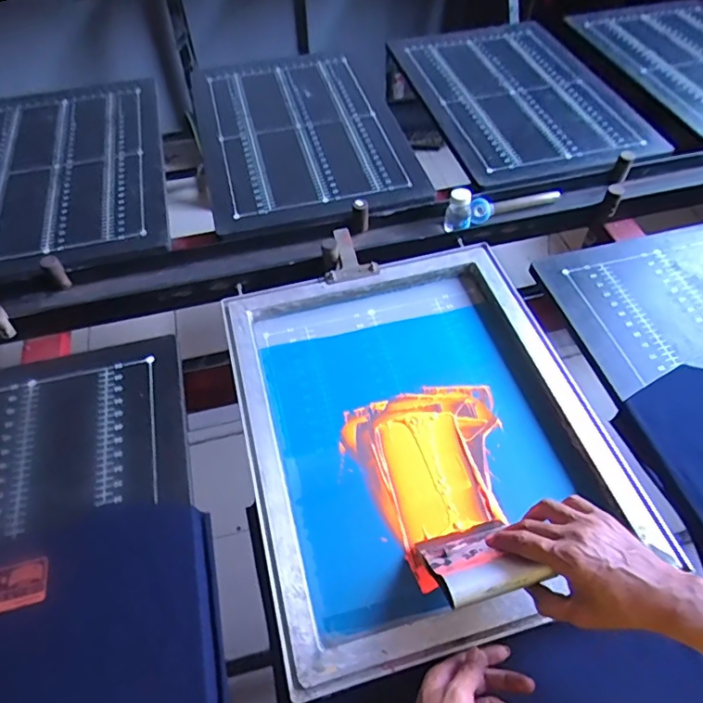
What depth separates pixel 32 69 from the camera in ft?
6.781

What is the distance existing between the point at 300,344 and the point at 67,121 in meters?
0.767

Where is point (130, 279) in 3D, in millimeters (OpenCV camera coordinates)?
(-347, -112, 828)

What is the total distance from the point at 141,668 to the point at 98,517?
16.9cm

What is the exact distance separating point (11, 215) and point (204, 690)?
0.826 m

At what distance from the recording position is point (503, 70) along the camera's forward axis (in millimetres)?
1153

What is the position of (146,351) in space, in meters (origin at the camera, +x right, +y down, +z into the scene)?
(-0.293, 0.000, 0.750)

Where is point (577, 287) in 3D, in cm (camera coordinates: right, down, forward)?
(33.9, -9.5, 79.6)

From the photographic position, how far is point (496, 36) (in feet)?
4.051

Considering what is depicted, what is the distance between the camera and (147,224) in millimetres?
901

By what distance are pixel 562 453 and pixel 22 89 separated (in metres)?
2.413

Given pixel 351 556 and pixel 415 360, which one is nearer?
pixel 351 556

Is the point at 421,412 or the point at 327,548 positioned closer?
the point at 327,548

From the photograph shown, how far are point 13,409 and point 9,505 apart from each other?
136 mm

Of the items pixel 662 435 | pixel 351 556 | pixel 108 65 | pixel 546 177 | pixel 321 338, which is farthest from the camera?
pixel 108 65

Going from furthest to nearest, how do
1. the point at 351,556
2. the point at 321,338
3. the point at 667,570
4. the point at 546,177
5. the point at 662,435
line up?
the point at 546,177, the point at 321,338, the point at 662,435, the point at 351,556, the point at 667,570

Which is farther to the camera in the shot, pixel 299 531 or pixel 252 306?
pixel 252 306

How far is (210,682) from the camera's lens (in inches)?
19.87

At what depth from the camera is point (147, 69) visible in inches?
82.88

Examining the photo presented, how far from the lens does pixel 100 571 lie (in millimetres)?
577

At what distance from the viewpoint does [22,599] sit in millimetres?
556

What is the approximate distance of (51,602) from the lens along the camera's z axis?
55.8 centimetres

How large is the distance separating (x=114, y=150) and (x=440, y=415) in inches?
32.16
